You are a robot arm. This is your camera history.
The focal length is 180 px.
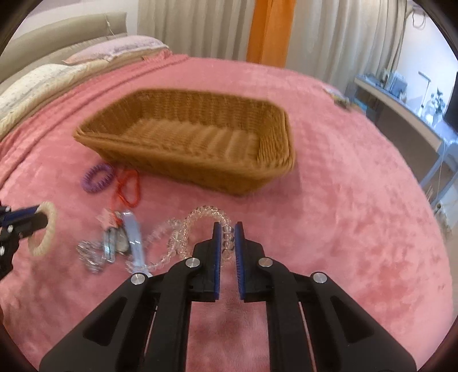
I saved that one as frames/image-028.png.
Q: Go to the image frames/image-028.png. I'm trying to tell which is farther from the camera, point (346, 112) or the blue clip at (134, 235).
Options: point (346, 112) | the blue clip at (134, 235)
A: point (346, 112)
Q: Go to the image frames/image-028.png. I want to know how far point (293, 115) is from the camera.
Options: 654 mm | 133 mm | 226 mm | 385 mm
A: 385 mm
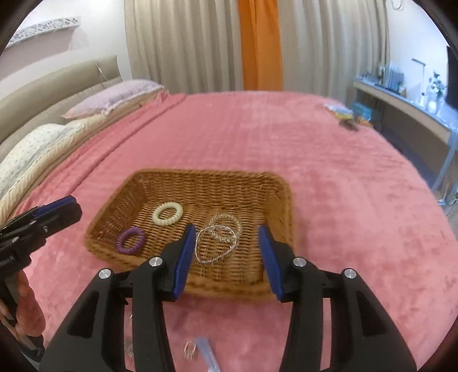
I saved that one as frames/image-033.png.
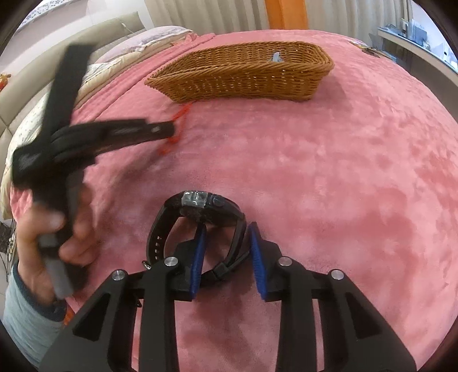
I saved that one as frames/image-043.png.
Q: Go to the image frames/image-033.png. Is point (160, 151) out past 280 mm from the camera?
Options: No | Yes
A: Yes
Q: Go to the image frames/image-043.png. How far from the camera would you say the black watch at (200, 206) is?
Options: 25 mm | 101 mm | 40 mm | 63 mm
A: 101 mm
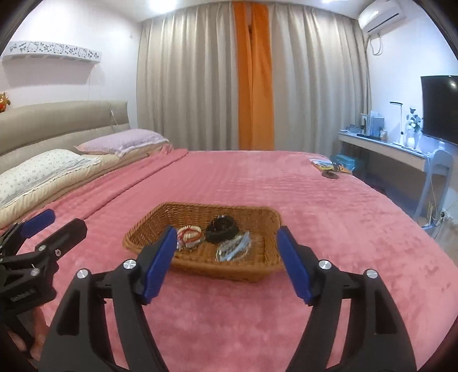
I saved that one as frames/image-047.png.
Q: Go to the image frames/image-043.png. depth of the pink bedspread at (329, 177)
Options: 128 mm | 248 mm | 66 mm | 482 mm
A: 128 mm
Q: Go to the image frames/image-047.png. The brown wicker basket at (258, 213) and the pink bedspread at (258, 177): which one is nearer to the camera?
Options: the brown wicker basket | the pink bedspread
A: the brown wicker basket
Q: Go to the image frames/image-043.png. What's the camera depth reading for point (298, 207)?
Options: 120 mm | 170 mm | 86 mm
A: 120 mm
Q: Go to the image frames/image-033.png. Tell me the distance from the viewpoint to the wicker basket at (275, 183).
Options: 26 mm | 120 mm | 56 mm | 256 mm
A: 256 mm
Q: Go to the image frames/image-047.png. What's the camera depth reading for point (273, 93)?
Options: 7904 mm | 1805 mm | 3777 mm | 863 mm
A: 1805 mm
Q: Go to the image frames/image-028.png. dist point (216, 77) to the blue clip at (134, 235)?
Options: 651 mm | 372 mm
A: 651 mm
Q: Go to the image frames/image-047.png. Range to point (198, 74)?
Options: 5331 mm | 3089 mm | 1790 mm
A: 1790 mm
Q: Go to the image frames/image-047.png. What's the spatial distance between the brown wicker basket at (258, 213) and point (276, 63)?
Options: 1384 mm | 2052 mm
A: 2052 mm
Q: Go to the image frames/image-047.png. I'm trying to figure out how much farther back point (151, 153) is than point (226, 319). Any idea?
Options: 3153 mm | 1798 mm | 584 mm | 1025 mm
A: 1025 mm
